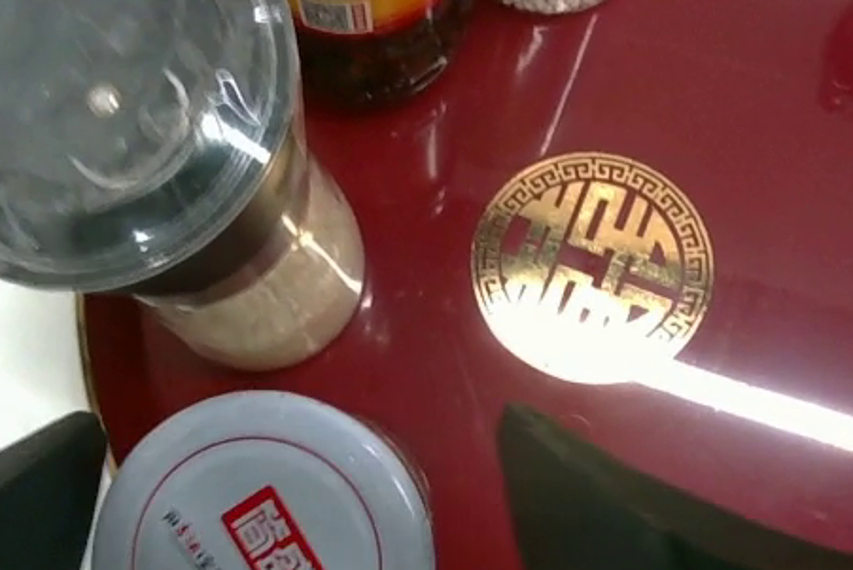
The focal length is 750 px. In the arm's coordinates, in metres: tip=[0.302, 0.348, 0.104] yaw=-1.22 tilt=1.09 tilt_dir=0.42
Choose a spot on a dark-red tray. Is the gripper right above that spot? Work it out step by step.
Dark-red tray: pixel (776, 150)
Going straight down, the gripper lands at: (299, 425)
Gap right in the picture ~ 0.133 m
Gap up in the picture ~ 0.084 m
Picture right, in the arm's axes = (cos(yaw), sin(yaw)) = (cos(-1.22), sin(-1.22)) = (0.344, -0.939)
Picture up, in the arm's axes = (-sin(yaw), cos(yaw)) = (0.939, 0.344)
Move = gap right * picture right + gap up * picture up = 0.133 * (0.344, -0.939) + 0.084 * (0.939, 0.344) = (0.125, -0.096) m
New position = tip + move = (0.302, 0.348) + (0.125, -0.096) = (0.427, 0.252) m
Distance to move = sqrt(0.125**2 + (-0.096)**2) = 0.158 m
Lined up (within 0.02 m)? 0.158 >= 0.02, so no
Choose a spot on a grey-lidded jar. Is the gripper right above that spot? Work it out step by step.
Grey-lidded jar: pixel (260, 569)
Going straight down, the gripper lands at: (299, 425)
Gap right in the picture ~ -0.001 m
Gap up in the picture ~ -0.025 m
Picture right, in the arm's axes = (cos(yaw), sin(yaw)) = (cos(-1.22), sin(-1.22)) = (0.344, -0.939)
Picture up, in the arm's axes = (-sin(yaw), cos(yaw)) = (0.939, 0.344)
Move = gap right * picture right + gap up * picture up = -0.001 * (0.344, -0.939) + (-0.025) * (0.939, 0.344) = (-0.024, -0.008) m
New position = tip + move = (0.302, 0.348) + (-0.024, -0.008) = (0.278, 0.340) m
Distance to move = sqrt((-0.024)**2 + (-0.008)**2) = 0.025 m
Lined up (within 0.02 m)? 0.025 >= 0.02, so no
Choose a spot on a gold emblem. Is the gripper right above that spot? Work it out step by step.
Gold emblem: pixel (591, 266)
Going straight down, the gripper lands at: (299, 425)
Gap right in the picture ~ 0.075 m
Gap up in the picture ~ 0.051 m
Picture right, in the arm's axes = (cos(yaw), sin(yaw)) = (cos(-1.22), sin(-1.22)) = (0.344, -0.939)
Picture up, in the arm's axes = (-sin(yaw), cos(yaw)) = (0.939, 0.344)
Move = gap right * picture right + gap up * picture up = 0.075 * (0.344, -0.939) + 0.051 * (0.939, 0.344) = (0.074, -0.053) m
New position = tip + move = (0.302, 0.348) + (0.074, -0.053) = (0.376, 0.295) m
Distance to move = sqrt(0.074**2 + (-0.053)**2) = 0.091 m
Lined up (within 0.02 m)? 0.091 >= 0.02, so no
